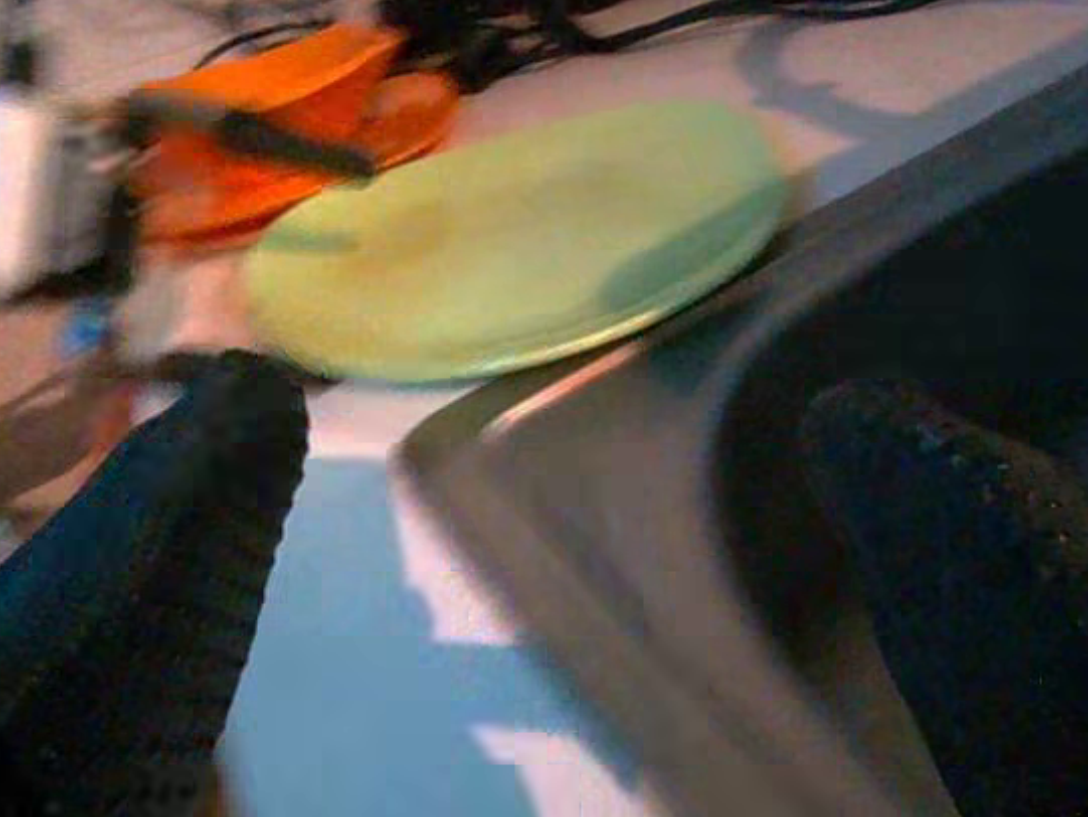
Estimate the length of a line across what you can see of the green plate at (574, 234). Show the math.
Physical size ≈ 21.2 cm
Opposite edges: (258, 323), (782, 177)
Size in the image = sqrt((782 - 258)^2 + (323 - 177)^2) = 544 px
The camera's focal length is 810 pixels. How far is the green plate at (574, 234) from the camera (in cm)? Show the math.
Distance = focal length * physical size / size in the image = 810 * 21.2 / 544 = 31.6 cm
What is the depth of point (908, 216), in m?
0.293
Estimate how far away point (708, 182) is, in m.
0.332
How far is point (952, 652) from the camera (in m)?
0.072
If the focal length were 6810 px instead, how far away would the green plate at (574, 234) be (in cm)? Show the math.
Distance = focal length * physical size / size in the image = 6810 * 21.2 / 544 = 265.4 cm
